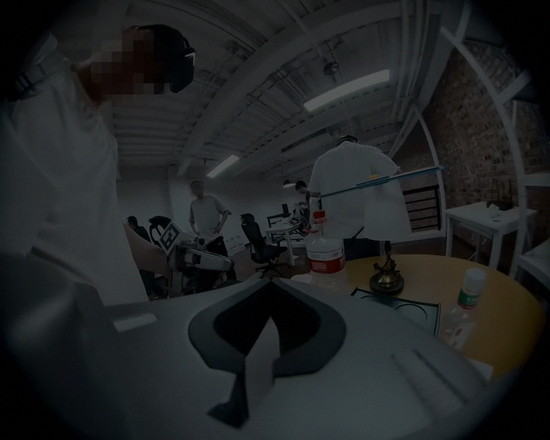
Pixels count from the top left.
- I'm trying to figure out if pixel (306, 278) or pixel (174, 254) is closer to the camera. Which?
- Pixel (174, 254), it seems.
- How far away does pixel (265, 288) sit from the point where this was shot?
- It's roughly 92 millimeters from the lens.
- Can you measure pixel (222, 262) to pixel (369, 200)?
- Straight line: 429 millimeters.
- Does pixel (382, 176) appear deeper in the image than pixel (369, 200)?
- No.
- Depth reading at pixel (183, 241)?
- Roughly 243 millimeters from the viewpoint.
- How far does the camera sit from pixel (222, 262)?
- It's 226 millimeters away.
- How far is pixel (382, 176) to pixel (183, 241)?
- It comes to 505 millimeters.
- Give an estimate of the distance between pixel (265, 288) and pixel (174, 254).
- Straight line: 232 millimeters.
